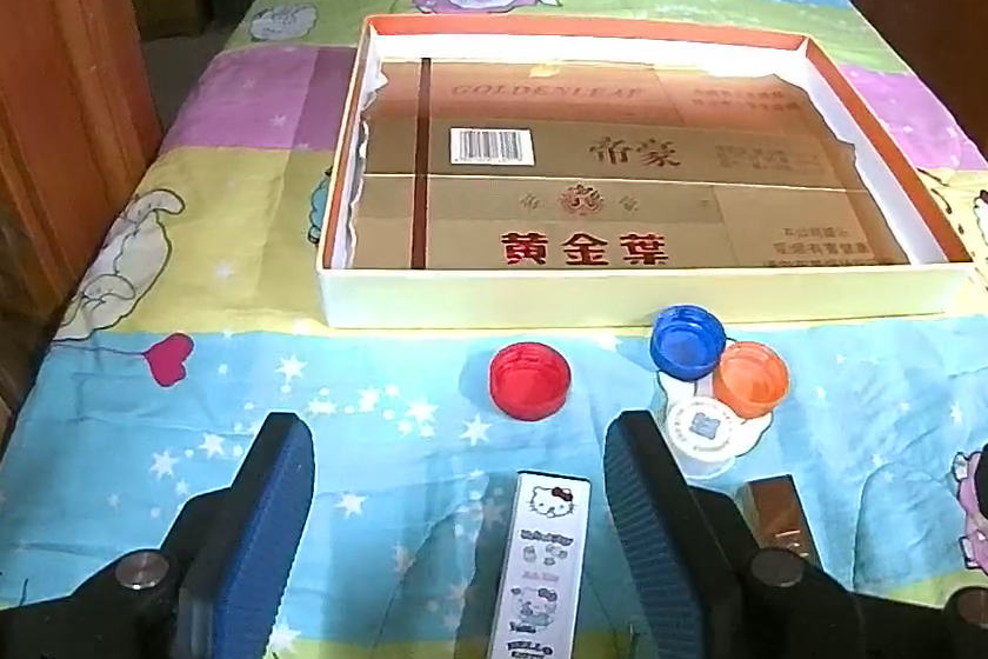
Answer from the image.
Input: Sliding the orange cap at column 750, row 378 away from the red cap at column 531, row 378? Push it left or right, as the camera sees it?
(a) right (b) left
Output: (a) right
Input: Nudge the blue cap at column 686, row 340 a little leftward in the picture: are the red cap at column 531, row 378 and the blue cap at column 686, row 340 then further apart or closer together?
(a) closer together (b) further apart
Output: (a) closer together
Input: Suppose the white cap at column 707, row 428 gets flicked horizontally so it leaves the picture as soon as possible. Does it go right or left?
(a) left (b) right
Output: (b) right
